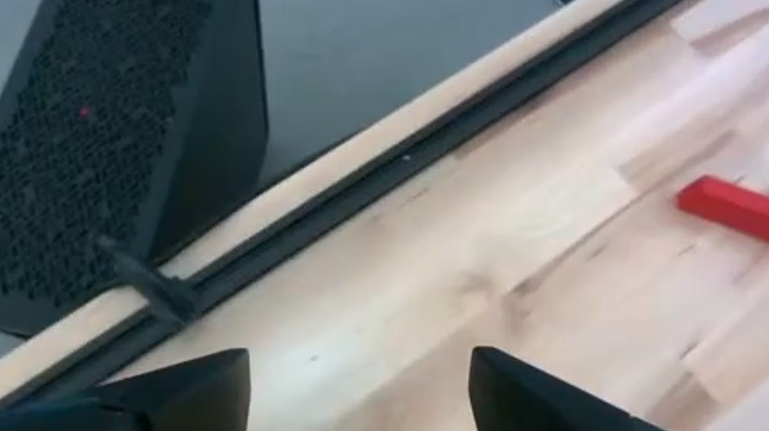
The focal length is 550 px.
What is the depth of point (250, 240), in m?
0.328
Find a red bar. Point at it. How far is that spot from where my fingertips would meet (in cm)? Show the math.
Where the fingertips would meet: at (360, 375), depth ≈ 11.0 cm
Red bar: at (751, 209), depth ≈ 33.7 cm
Forward = object depth - fingertip depth = 33.7 - 11.0 = 22.7 cm
Right of the fingertips ≈ 26.3 cm
Down from the fingertips ≈ -6.2 cm
Straight-line distance = sqrt(forward^2 + right^2 + down^2) = sqrt(22.7^2 + 26.3^2 + (-6.2)^2) = 35.3 cm
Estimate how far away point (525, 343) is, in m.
0.330
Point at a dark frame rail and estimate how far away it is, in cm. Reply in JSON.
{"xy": [321, 223], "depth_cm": 33.8}
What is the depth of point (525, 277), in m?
0.342
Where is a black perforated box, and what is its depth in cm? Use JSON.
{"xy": [101, 121], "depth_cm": 64.8}
